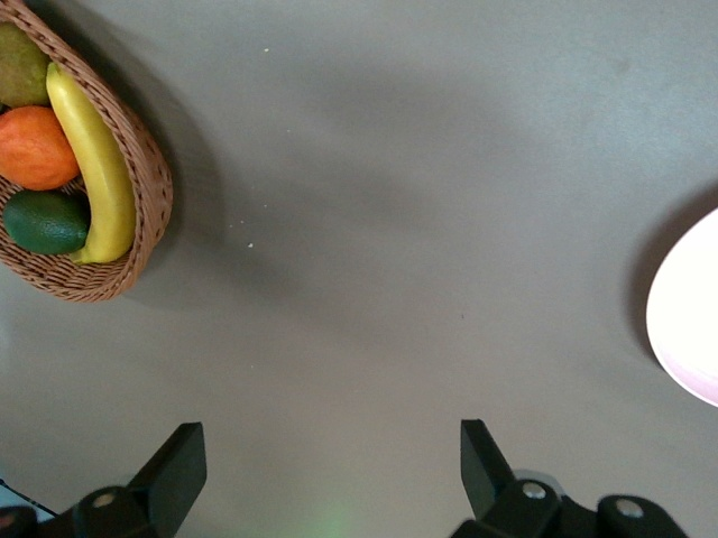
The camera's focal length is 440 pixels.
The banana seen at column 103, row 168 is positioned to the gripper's left.
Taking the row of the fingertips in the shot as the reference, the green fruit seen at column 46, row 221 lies above it.
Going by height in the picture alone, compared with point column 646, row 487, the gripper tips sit higher.
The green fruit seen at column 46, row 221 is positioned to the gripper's left.
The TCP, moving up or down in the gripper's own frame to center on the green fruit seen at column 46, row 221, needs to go 7.8cm up.
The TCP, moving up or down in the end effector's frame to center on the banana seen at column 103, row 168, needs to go 12.5cm up.
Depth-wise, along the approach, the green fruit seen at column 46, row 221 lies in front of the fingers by 26.0cm.
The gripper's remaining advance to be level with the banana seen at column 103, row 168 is 24.1cm.
